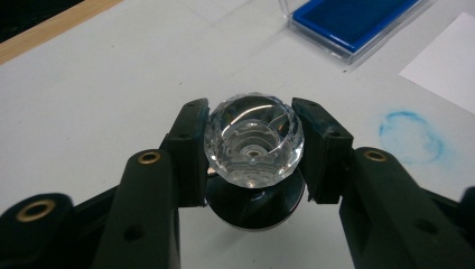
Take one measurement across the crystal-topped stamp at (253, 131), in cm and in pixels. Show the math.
Actual size ≈ 3.8 cm
Opposite edges: (253, 93), (253, 188)
Size in the image = 188 - 93 = 95 px
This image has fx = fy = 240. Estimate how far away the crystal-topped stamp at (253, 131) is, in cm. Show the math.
Distance from the camera = focal length × actual size / size in the image = 240 × 3.8 / 95 = 9.6 cm
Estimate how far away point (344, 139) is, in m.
0.08
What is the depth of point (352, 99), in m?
0.22
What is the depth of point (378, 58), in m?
0.24
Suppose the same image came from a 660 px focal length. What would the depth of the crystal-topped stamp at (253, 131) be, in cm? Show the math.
Distance from the camera = focal length × actual size / size in the image = 660 × 3.8 / 95 = 26.4 cm
